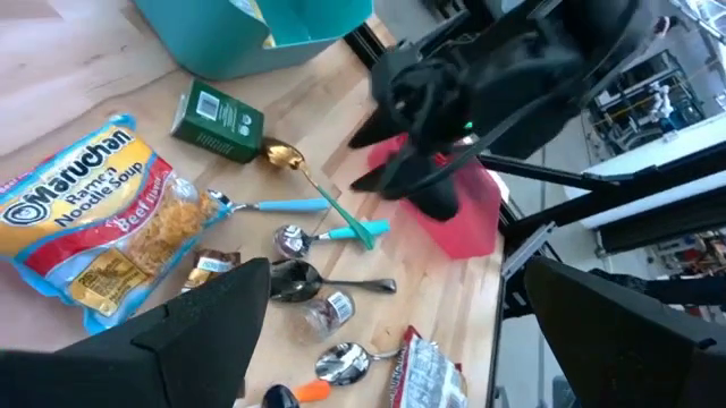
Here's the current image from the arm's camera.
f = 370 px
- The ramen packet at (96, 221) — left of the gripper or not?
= yes
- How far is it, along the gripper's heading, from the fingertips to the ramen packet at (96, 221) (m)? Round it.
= 0.13
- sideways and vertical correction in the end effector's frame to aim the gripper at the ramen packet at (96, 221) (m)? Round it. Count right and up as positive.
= (-0.20, -0.04)
